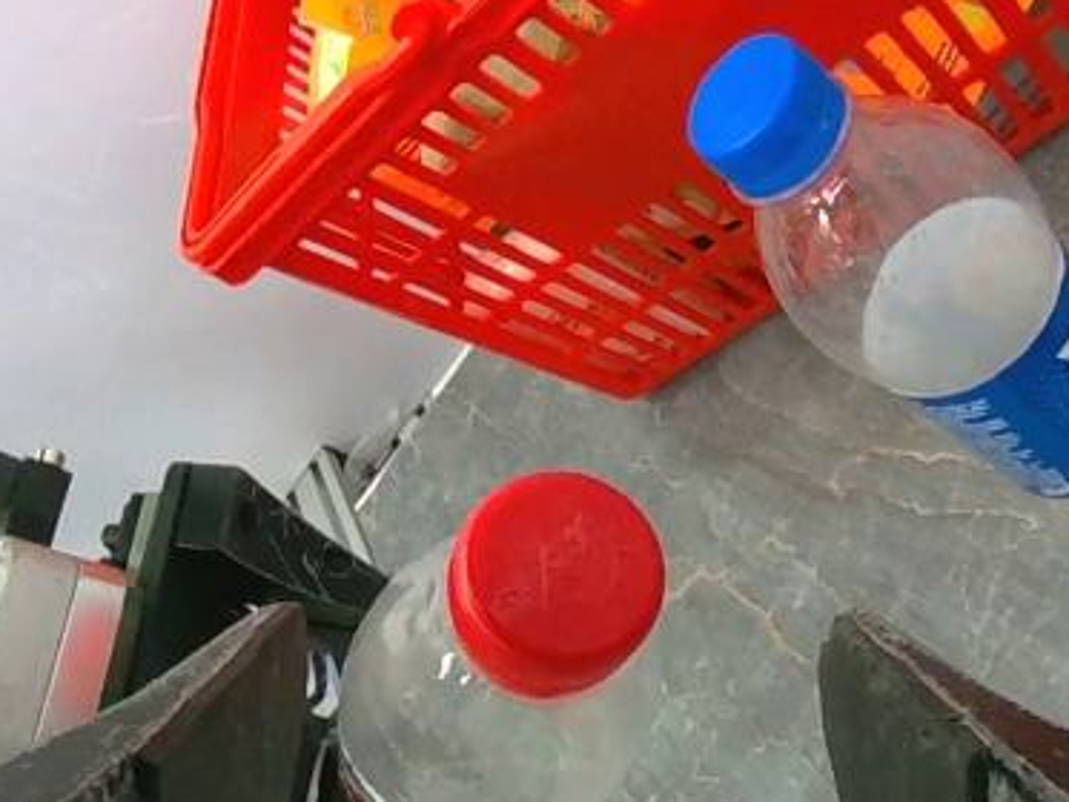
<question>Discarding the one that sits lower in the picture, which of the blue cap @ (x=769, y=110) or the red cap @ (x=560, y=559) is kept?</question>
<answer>the blue cap</answer>
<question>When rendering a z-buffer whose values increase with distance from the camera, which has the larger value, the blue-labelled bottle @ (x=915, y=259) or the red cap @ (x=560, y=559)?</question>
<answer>the blue-labelled bottle</answer>
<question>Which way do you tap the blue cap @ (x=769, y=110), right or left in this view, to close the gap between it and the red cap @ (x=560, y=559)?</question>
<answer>left</answer>
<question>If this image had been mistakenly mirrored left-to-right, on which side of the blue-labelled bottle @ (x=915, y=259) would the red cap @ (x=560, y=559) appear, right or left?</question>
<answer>right</answer>
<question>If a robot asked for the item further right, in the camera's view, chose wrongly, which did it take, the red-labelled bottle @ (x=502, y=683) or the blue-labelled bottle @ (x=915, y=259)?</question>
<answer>the red-labelled bottle</answer>
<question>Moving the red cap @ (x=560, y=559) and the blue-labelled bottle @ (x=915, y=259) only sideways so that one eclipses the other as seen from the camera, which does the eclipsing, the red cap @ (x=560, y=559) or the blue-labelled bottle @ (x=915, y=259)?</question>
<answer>the red cap</answer>
